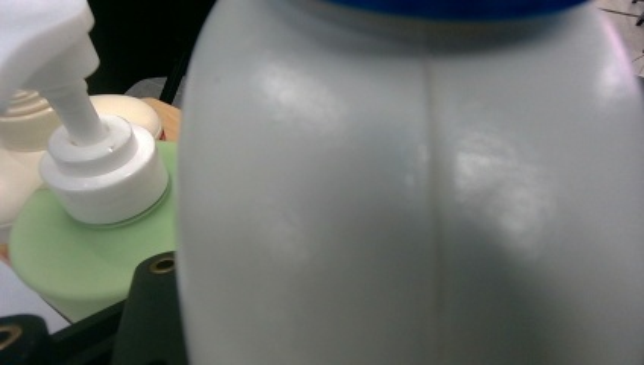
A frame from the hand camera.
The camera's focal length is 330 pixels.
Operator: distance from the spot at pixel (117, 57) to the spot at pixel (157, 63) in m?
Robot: 0.17 m
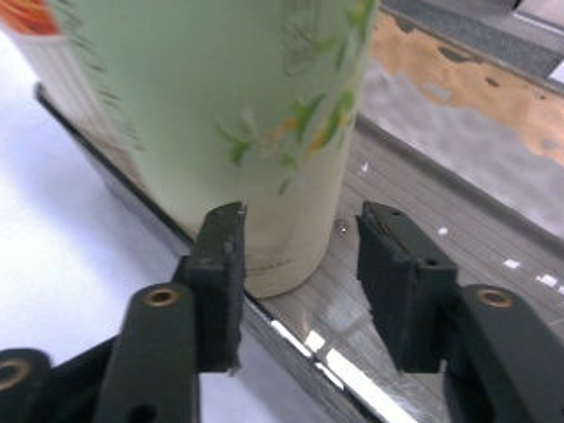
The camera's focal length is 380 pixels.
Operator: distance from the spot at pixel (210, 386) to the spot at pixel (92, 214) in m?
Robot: 0.12 m
